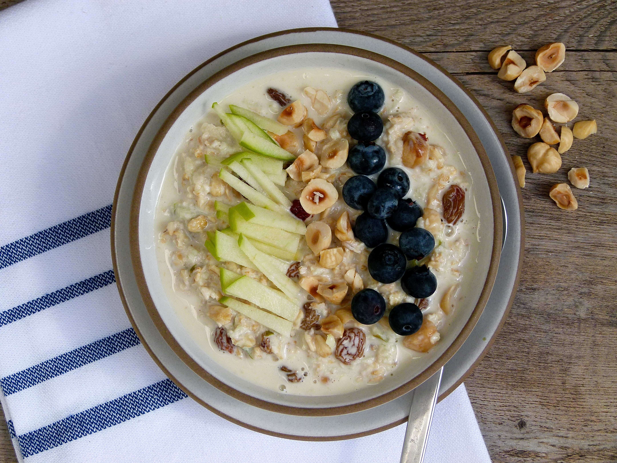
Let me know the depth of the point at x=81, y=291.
The point at x=81, y=291 sits about 29.0 cm away.
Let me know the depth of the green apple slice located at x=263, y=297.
The green apple slice located at x=263, y=297 sits about 25.9 cm away.
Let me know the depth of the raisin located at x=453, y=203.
The raisin located at x=453, y=203 sits about 26.3 cm away.
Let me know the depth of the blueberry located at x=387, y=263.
The blueberry located at x=387, y=263 sits about 25.0 cm away.
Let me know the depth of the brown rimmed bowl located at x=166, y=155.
The brown rimmed bowl located at x=166, y=155 sits about 26.5 cm away.
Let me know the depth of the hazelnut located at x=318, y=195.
The hazelnut located at x=318, y=195 sits about 25.5 cm away.
